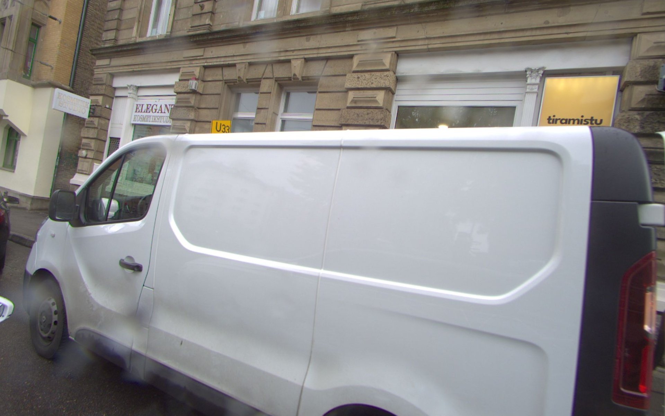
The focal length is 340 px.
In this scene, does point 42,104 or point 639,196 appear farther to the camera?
point 42,104

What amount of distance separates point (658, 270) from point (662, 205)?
210 mm

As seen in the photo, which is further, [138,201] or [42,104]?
[42,104]

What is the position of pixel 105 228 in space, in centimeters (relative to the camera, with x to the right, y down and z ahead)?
(-169, 8, 253)

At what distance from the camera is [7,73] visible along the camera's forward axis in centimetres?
1270

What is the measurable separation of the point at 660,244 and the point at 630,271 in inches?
4.9

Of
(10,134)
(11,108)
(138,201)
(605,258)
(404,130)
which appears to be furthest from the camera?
(10,134)

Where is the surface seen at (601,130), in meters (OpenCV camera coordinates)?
(0.92, -0.29, 1.18)

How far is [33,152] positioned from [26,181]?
1.10 metres

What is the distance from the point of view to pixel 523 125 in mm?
1206

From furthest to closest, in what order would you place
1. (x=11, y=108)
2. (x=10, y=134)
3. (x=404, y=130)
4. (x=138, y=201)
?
(x=10, y=134) > (x=11, y=108) > (x=138, y=201) > (x=404, y=130)

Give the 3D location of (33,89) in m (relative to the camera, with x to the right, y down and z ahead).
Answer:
(-11.85, -4.83, 13.46)

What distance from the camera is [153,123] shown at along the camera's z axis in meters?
9.96

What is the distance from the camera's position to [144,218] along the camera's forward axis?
2.27m

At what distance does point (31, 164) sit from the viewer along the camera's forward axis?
13.1 m

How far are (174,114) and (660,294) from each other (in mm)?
10110

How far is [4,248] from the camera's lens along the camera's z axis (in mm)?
5016

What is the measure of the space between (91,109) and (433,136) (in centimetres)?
1304

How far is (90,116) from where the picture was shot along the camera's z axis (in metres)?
11.1

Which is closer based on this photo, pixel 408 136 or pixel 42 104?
pixel 408 136

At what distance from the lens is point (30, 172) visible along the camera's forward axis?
43.0 ft

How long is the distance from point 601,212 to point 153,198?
7.69ft

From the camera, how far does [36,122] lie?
1313cm
